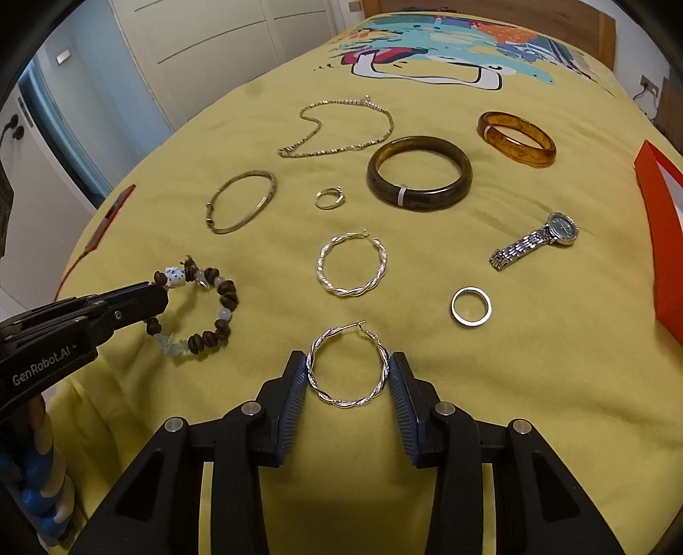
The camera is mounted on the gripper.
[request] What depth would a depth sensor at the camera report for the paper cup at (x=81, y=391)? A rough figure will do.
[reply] Not in view.
[request] Is the point at (x=312, y=318) or the point at (x=499, y=165) the nearer one?
[reply] The point at (x=312, y=318).
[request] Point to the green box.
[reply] Not visible.
[request] Depth of the point at (x=423, y=174) from the viewer? A rough figure will do.
[reply] 162 millimetres.
[request] how far apart the bed at (x=533, y=363) and the point at (x=189, y=309)
A rough figure will do.
[reply] 200 millimetres.
